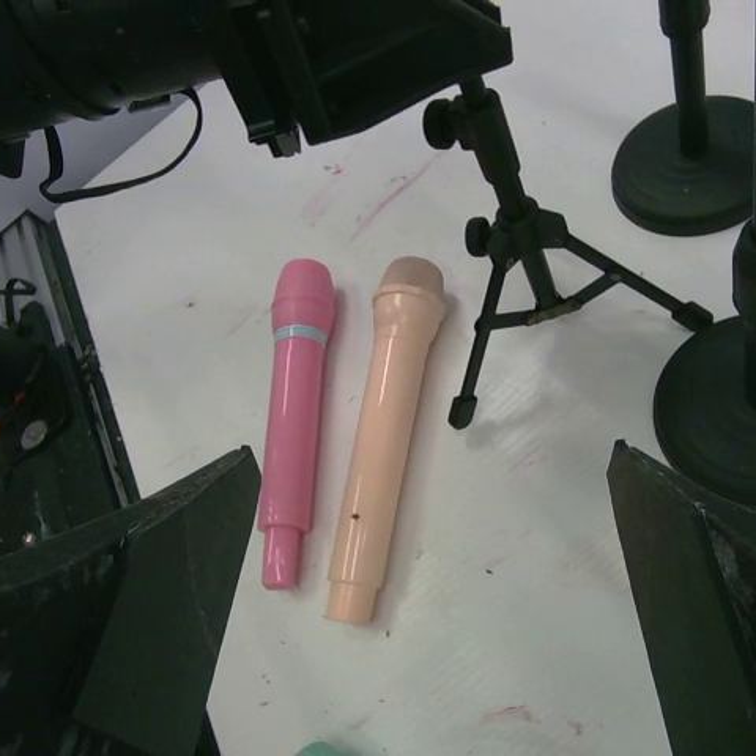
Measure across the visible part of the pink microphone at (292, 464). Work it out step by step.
Real span: about 23.1 cm
Endpoints: (284, 587), (306, 260)
Span in pixels = sqrt((306 - 284)^2 + (587 - 260)^2) = 328 px
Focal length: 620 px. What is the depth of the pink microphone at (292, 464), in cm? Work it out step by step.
Distance = focal length * real span / span in pixels = 620 * 23.1 / 328 = 43.7 cm
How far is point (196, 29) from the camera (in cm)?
19.2
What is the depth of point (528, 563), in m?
0.337
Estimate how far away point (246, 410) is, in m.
0.470
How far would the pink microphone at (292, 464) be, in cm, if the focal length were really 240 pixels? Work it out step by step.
Distance = focal length * real span / span in pixels = 240 * 23.1 / 328 = 16.9 cm
